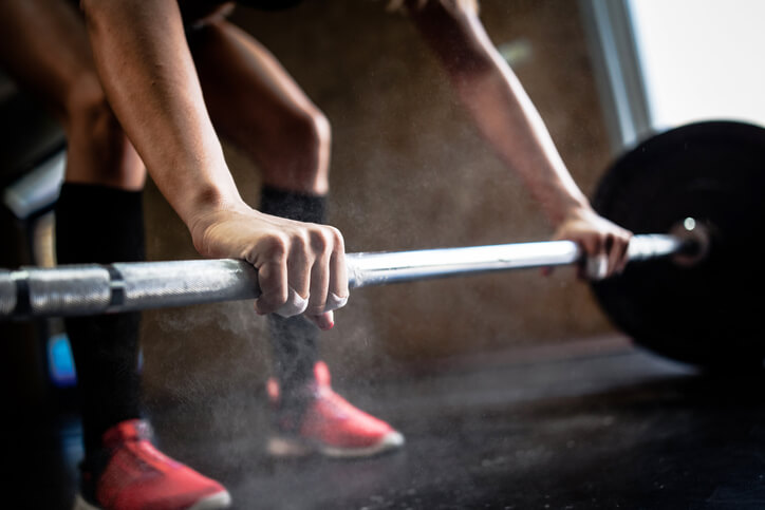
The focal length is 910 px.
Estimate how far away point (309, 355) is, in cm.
137.8
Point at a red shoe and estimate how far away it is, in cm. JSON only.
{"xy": [332, 426], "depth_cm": 146.7}
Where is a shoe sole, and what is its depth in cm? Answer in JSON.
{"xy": [328, 451], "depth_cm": 145.2}
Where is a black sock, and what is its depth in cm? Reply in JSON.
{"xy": [103, 335], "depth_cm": 122.2}
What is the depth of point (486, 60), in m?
1.493
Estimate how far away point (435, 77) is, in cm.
139.9
